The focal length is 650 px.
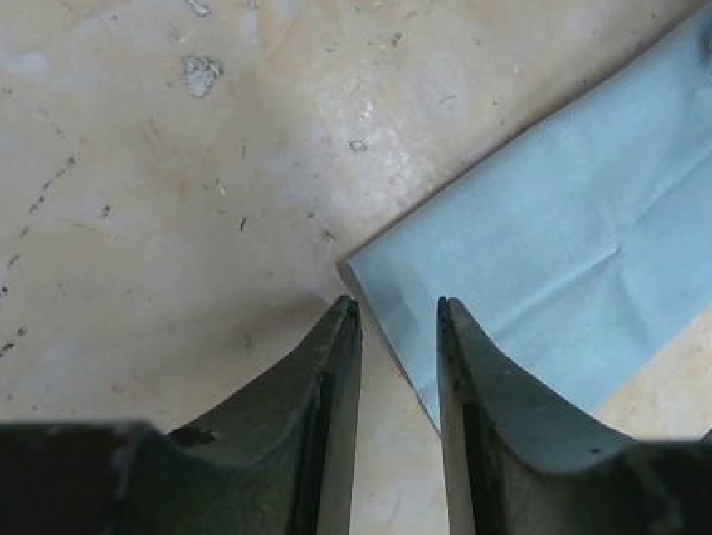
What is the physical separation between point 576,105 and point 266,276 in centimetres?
9.6

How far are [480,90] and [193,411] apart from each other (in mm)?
105

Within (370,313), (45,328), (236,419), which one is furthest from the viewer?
(370,313)

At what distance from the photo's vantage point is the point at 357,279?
0.516 ft

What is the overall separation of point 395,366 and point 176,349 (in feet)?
0.17

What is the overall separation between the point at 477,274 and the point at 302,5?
7.8 centimetres

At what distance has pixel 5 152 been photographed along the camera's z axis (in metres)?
0.13

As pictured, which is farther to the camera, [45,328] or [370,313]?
[370,313]

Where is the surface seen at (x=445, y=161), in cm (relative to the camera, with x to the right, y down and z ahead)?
(2.3, -2.7, 16.3)

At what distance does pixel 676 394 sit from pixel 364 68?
0.442 feet

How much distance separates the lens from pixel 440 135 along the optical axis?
0.16 m

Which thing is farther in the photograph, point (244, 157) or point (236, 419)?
point (244, 157)

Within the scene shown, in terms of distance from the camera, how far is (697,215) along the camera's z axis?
0.19 metres

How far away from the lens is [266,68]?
0.15 metres

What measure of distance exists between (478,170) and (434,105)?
0.066ft

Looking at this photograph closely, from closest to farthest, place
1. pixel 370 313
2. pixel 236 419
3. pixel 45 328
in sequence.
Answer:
pixel 236 419 < pixel 45 328 < pixel 370 313

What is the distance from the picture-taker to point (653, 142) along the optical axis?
182mm

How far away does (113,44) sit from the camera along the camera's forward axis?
13.7cm

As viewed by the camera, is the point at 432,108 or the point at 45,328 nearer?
the point at 45,328

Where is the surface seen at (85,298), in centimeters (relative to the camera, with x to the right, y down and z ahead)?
(-5.6, 0.6, 13.9)

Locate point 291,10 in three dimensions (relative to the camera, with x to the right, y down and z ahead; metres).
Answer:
(-0.015, -0.059, 0.148)

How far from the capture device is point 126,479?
34 millimetres

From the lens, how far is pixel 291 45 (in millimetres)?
148
